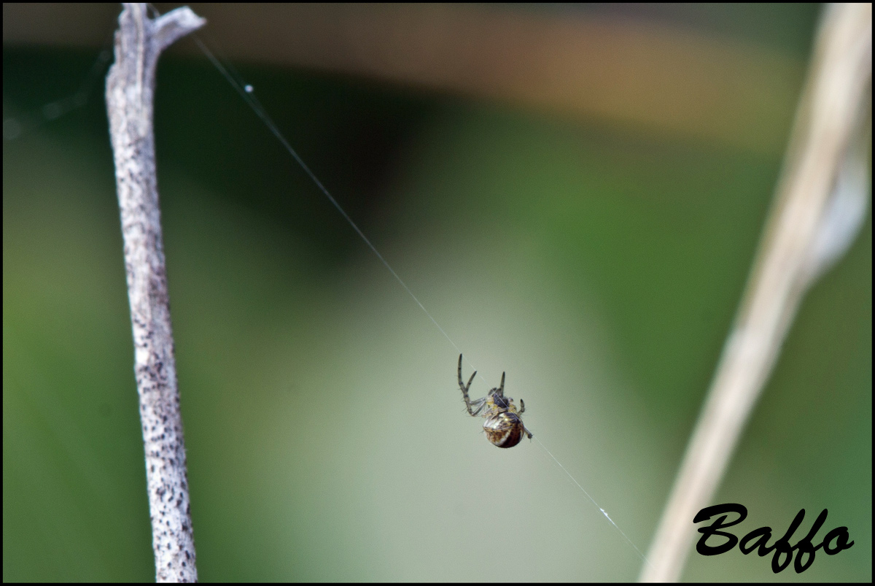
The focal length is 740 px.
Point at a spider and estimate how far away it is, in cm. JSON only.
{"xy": [496, 412], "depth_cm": 5.8}
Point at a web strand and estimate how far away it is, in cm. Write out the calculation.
Position in the image: (341, 210)
Edge pixels: (192, 35), (643, 560)
Size in the image = sqrt((643 - 192)^2 + (560 - 35)^2) = 692 px
Actual size ≈ 5.7 cm
Distance = focal length * actual size / size in the image = 740 * 5.7 / 692 = 6.1 cm
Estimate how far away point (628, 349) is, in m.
0.063
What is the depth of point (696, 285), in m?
0.062
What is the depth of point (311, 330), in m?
0.064
